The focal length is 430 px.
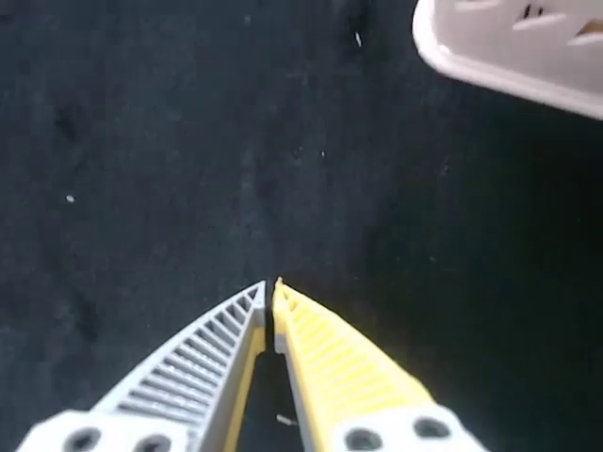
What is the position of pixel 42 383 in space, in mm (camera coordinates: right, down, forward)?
(-81, 53, 140)

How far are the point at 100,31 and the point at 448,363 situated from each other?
161 millimetres

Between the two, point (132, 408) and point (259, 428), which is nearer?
point (132, 408)

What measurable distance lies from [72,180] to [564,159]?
0.165 m

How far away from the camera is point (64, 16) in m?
0.156

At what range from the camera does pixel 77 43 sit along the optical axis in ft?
0.503

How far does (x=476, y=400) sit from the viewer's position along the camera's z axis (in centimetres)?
12.8

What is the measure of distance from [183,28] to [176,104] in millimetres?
28

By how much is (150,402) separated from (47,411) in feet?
0.262

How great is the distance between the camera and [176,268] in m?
0.140

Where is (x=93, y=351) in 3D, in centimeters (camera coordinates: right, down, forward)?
(-6.4, 4.2, 13.9)

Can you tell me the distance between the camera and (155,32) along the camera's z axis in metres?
0.151

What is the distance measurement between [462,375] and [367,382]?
56 mm

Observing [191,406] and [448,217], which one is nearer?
[191,406]

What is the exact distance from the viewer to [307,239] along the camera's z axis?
138 millimetres

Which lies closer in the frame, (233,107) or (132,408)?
(132,408)

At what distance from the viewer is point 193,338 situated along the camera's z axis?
0.334 feet

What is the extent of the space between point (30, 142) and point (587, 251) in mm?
187

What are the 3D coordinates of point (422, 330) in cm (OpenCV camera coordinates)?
(4.0, 3.3, 13.1)

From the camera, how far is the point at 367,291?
134mm

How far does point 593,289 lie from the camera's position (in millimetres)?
129
